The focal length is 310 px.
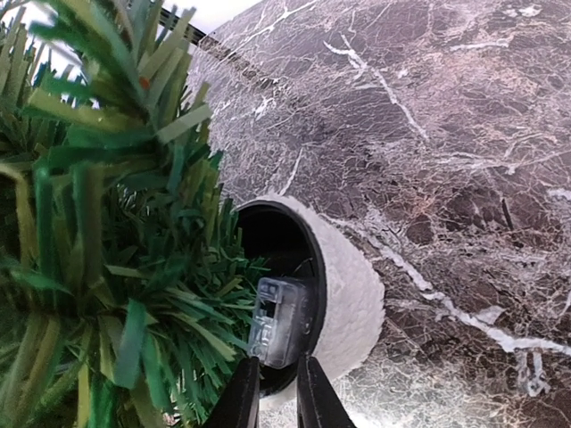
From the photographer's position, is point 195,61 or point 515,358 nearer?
point 515,358

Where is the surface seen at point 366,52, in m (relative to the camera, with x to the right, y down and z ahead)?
(0.074, -0.136, 0.224)

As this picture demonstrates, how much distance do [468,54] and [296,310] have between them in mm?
189

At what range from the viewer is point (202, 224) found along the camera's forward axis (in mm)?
119

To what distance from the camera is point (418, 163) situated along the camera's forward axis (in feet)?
0.544

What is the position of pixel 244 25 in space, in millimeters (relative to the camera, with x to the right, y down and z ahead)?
(-54, -317, 444)

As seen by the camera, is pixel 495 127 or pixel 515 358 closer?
pixel 515 358

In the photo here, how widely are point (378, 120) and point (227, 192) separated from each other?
0.168m

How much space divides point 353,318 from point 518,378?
0.086m

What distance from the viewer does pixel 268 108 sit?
0.302 metres

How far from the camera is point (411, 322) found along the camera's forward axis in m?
0.142

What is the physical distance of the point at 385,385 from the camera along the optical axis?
5.48 inches

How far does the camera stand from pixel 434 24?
178mm

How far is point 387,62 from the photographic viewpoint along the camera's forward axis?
0.668 feet

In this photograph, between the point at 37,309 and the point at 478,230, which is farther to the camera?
the point at 478,230

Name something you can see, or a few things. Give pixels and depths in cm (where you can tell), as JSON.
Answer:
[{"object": "white pot", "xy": [352, 304], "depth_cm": 12.3}, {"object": "little clear plastic box", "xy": [278, 324]}]

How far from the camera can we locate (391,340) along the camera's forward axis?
147 mm

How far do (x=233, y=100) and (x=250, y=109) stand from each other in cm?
5.5
